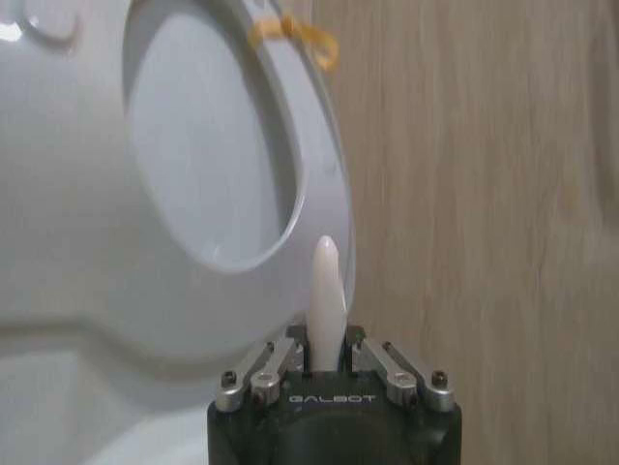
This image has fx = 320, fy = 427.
farthest of pixel (59,43) and pixel (235,213) ... pixel (235,213)
distance from camera to pixel (302,388) ... 13cm
pixel (531,21) depth estimate ... 58cm
measured depth of pixel (558,58) ... 54cm
